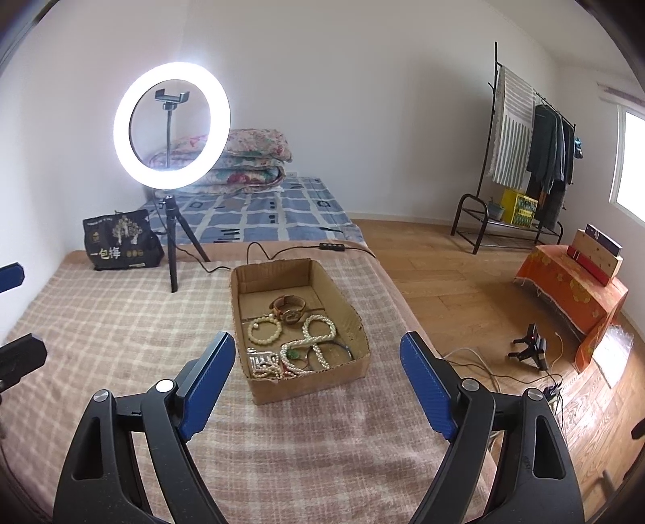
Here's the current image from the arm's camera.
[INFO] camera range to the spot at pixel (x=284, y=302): 44.8 centimeters
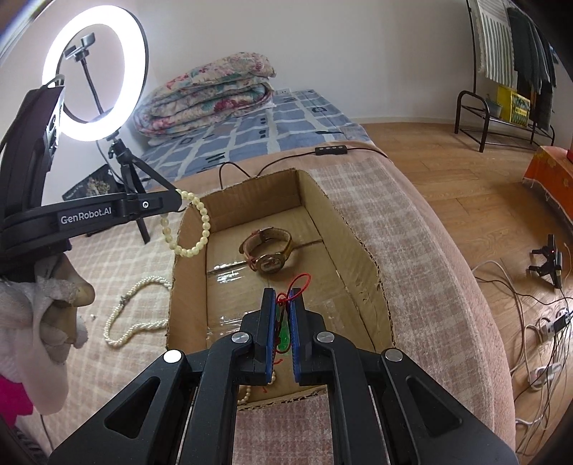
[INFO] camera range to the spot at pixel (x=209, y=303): 23.5 centimeters
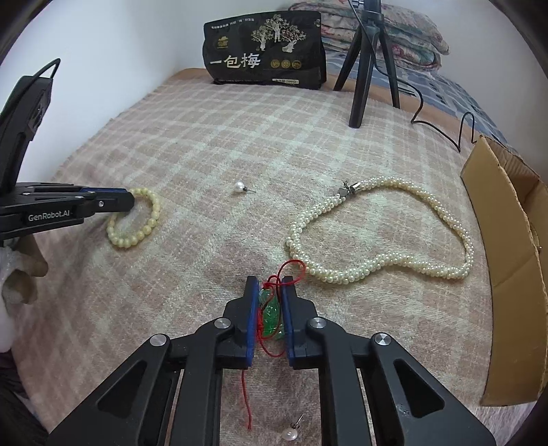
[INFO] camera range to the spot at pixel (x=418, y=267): 11.5 centimeters
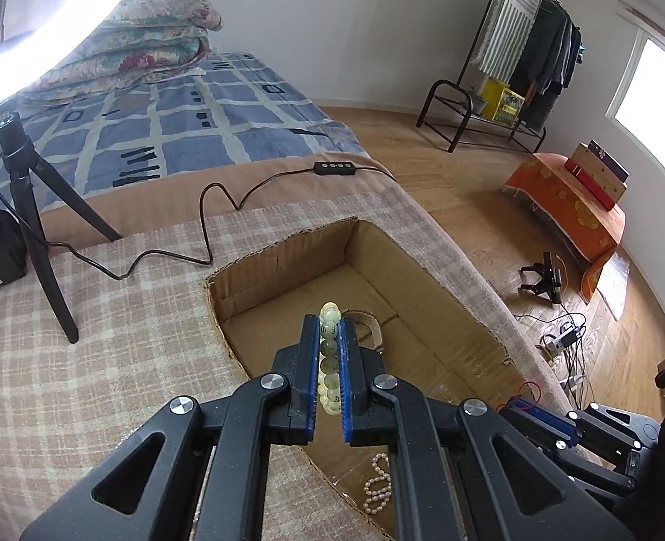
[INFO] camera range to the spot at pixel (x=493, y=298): 31.9 centimeters
